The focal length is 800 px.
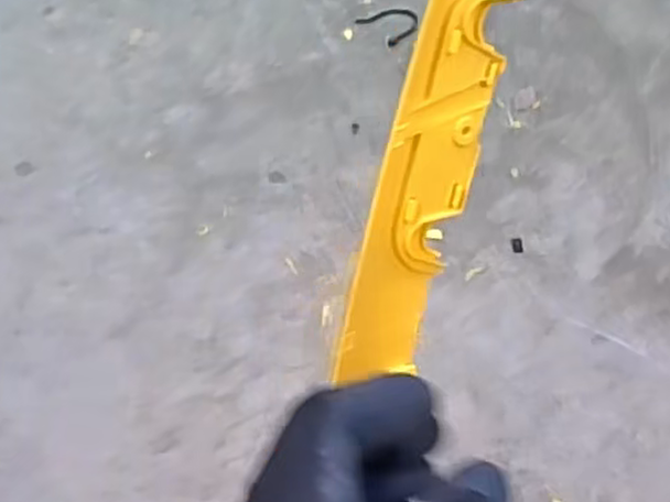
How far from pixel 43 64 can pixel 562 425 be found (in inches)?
29.32

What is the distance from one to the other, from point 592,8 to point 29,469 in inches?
33.32

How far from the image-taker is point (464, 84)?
439 mm

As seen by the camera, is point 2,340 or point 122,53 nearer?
point 2,340

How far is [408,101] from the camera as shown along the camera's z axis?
407 mm

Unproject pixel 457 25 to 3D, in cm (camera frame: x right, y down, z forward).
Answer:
(6.3, -11.5, 41.4)

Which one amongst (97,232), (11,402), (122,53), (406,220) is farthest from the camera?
(122,53)

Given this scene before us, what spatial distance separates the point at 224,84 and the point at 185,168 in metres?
0.12

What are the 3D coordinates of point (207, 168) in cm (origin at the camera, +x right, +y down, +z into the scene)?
(-14.7, -9.5, 91.7)

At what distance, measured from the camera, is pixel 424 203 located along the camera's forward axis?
17.97 inches

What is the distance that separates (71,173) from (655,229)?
2.149ft

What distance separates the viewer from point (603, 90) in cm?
97.5

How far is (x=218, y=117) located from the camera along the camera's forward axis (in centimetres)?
94.2

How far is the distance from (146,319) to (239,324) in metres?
0.10

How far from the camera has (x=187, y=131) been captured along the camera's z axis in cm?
93.7

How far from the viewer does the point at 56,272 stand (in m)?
0.86

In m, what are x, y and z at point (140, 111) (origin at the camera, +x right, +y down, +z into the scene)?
(-0.235, -0.169, 0.954)

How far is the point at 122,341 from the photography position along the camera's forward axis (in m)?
0.82

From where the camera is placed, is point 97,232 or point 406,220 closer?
point 406,220

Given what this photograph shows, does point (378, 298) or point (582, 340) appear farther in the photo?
point (582, 340)

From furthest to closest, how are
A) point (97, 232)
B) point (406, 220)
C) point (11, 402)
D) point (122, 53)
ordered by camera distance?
1. point (122, 53)
2. point (97, 232)
3. point (11, 402)
4. point (406, 220)

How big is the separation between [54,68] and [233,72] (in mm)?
233

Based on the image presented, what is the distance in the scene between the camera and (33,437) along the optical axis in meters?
0.77
